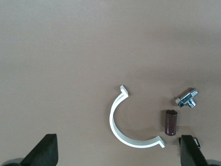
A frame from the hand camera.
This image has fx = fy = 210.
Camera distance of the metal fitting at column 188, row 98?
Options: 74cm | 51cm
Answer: 51cm
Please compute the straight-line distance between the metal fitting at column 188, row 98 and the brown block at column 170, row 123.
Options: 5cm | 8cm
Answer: 8cm
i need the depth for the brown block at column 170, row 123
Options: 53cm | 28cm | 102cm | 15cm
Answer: 53cm
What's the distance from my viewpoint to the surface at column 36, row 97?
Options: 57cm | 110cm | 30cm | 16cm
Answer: 57cm
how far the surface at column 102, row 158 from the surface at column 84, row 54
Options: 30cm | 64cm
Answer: 30cm
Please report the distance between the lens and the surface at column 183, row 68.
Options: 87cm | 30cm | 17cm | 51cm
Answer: 51cm
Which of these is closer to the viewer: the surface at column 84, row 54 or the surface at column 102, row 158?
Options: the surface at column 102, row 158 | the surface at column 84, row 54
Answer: the surface at column 84, row 54
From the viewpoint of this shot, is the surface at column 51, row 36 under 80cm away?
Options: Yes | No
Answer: Yes
